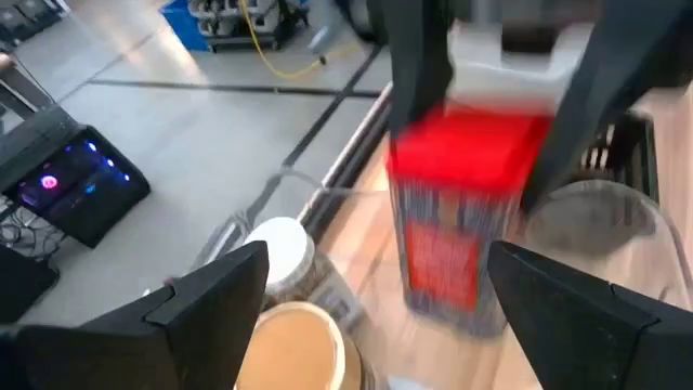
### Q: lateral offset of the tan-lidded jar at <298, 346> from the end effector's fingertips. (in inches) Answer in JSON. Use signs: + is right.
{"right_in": -1.4}

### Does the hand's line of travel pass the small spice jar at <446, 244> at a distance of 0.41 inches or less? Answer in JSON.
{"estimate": false}

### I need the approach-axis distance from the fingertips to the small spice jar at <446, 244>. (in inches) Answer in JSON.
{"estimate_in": 0.7}

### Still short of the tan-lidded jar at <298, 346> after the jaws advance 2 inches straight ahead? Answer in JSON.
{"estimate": false}

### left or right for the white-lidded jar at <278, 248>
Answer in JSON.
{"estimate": "left"}

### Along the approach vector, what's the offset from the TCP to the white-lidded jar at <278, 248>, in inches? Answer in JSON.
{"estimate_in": 3.5}

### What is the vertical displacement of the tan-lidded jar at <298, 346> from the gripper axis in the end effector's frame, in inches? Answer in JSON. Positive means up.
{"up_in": -2.8}

